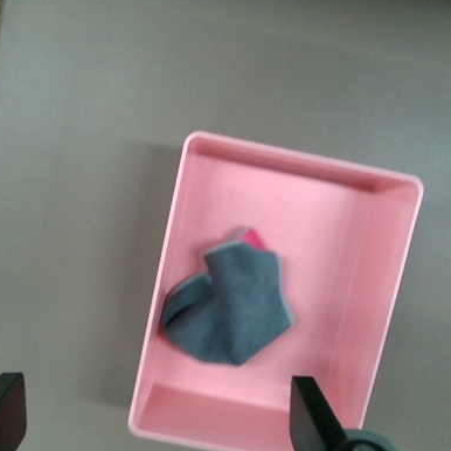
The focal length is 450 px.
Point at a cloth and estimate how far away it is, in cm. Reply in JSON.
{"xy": [234, 309], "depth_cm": 53.3}
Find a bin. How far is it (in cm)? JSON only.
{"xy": [365, 277], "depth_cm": 53.0}
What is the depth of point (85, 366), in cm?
57.4
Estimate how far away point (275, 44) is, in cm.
53.4
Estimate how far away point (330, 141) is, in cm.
54.4
